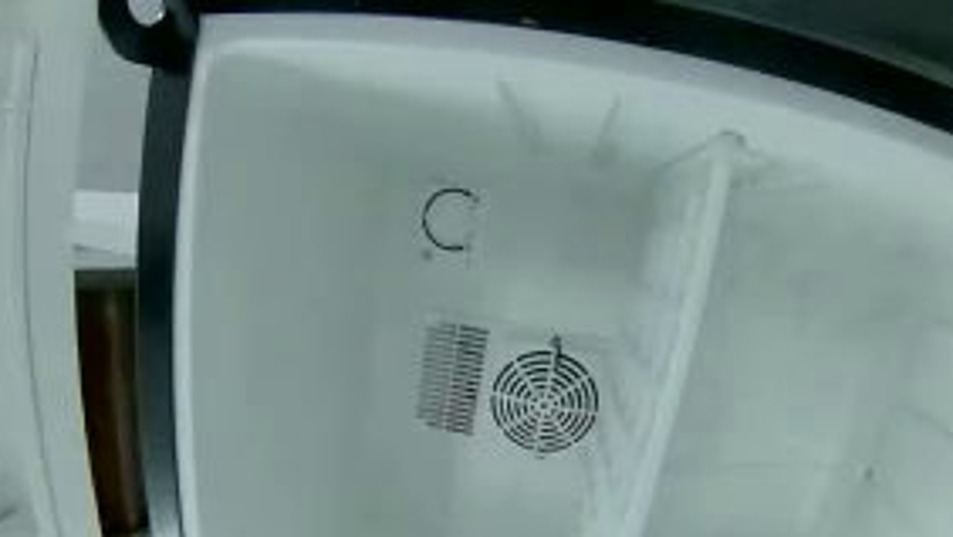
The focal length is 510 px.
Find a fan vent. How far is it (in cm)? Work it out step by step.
Pixel: (542, 393)
Endpoints: (507, 363), (581, 437)
Size in the image = √((581 - 507)² + (437 - 363)²) = 105 px
Physical size ≈ 8.0 cm
Depth = focal length · physical size / size in the image = 510 · 8.0 / 105 = 38.9 cm
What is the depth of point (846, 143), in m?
0.137
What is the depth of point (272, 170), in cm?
21.0
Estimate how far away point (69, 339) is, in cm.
150.3
